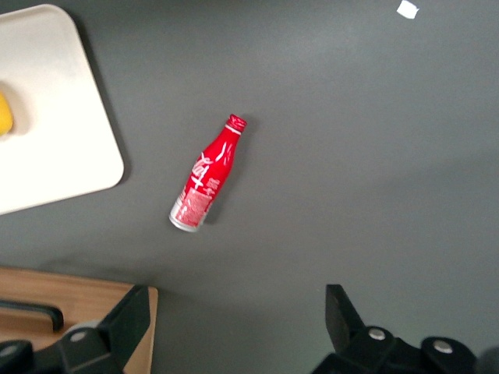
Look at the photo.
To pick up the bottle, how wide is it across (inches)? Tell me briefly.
I'd estimate 2.0 in.
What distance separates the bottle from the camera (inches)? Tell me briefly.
The depth is 17.1 in.
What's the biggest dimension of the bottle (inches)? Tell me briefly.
My estimate is 7.4 in.
